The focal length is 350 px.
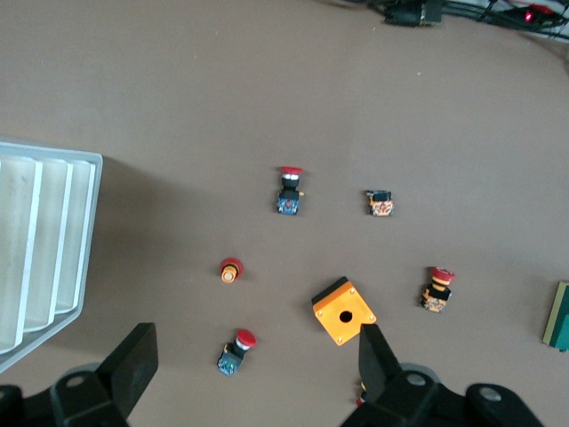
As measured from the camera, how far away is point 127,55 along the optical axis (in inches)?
21.94

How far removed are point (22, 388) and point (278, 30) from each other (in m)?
0.77

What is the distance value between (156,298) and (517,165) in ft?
2.25

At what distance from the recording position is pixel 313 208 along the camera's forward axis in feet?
1.98

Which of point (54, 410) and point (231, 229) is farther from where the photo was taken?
point (231, 229)

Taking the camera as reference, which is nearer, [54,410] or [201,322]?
[54,410]

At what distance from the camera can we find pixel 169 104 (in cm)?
57.0

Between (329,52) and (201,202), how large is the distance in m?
0.33

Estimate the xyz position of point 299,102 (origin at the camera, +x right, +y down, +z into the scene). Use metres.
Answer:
(0.021, -0.192, 0.578)

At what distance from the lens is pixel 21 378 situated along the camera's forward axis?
2.032 ft

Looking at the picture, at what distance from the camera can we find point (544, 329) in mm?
650

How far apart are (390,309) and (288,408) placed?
27.1cm

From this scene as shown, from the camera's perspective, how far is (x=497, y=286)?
24.99 inches

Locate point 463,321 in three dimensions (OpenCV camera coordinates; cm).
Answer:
(33.1, 19.5, 64.1)

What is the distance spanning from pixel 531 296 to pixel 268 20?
0.68 m

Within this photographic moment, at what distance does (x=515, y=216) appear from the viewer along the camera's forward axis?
61.9 centimetres

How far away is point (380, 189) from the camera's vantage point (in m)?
0.60

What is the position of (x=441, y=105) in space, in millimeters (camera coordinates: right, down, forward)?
(265, -192, 587)

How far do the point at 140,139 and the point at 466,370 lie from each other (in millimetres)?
730

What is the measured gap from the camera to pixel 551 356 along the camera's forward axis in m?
0.66
